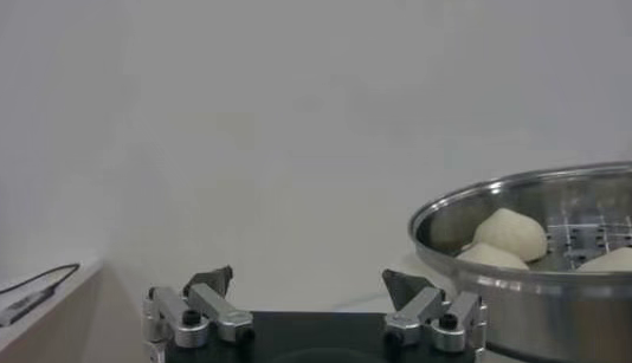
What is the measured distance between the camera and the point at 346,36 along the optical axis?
0.65 m

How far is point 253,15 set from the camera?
2.076ft

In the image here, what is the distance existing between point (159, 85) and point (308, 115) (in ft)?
0.84

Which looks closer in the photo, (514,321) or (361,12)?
(514,321)

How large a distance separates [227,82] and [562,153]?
0.60 metres

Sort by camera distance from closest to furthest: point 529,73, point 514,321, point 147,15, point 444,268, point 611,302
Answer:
1. point 611,302
2. point 514,321
3. point 444,268
4. point 147,15
5. point 529,73

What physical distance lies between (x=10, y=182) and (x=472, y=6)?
844 mm

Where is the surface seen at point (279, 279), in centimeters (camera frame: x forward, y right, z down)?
(71.4, -6.8, 18.0)

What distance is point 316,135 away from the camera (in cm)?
67.8

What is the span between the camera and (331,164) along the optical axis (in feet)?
2.26

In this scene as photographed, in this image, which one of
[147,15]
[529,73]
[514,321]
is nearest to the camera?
[514,321]

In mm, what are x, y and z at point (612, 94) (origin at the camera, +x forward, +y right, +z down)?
(690, 506, -150)

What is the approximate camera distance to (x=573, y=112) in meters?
0.69

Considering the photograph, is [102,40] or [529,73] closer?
[102,40]

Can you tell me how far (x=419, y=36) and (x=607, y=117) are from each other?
359 millimetres

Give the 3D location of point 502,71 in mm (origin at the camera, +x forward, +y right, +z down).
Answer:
(678, 316, -187)

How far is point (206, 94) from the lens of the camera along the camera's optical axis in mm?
650

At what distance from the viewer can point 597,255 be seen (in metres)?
0.43

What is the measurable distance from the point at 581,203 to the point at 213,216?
0.54m

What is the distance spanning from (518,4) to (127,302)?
0.85 meters

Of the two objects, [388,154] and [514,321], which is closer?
[514,321]

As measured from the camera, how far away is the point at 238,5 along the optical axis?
627 millimetres

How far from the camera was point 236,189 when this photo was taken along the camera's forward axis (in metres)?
0.68
